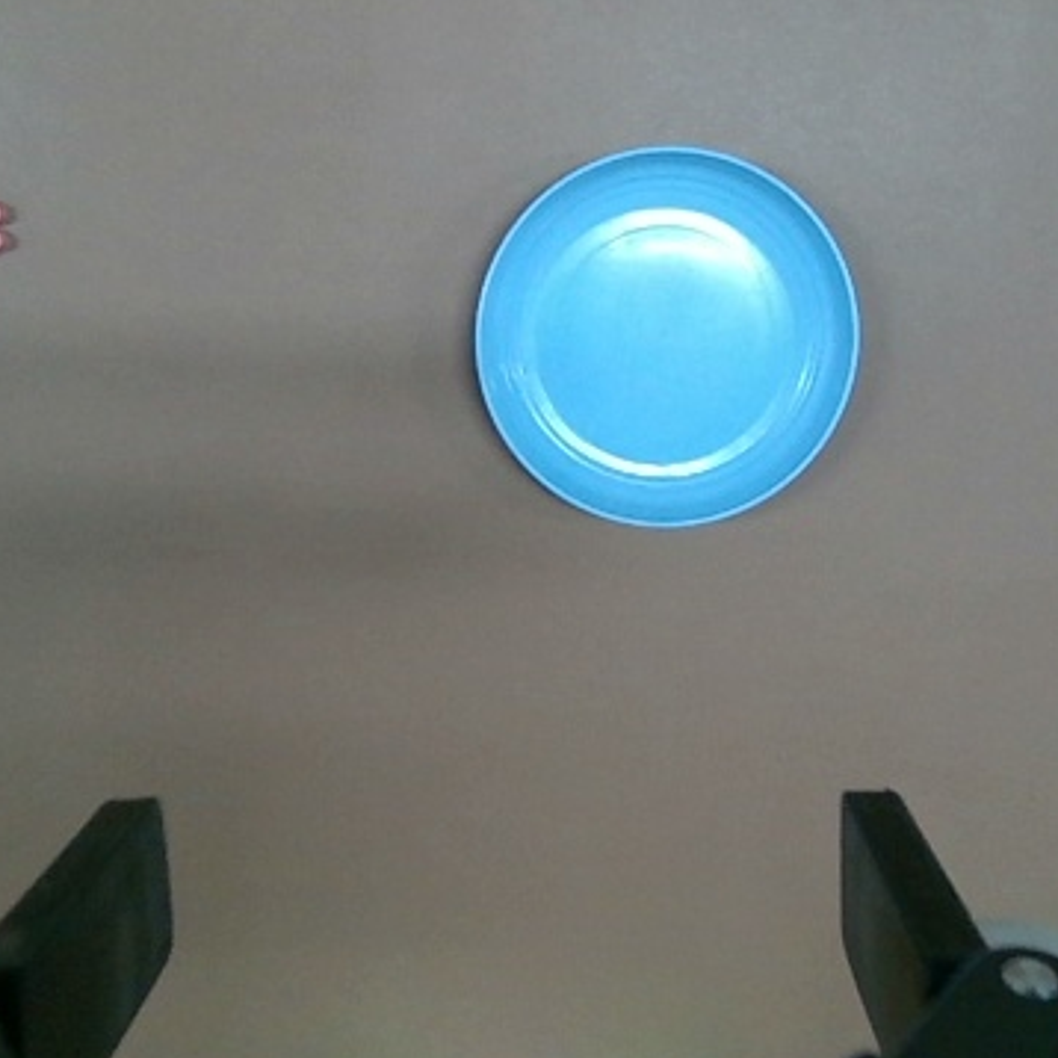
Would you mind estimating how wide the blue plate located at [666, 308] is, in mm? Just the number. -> 197
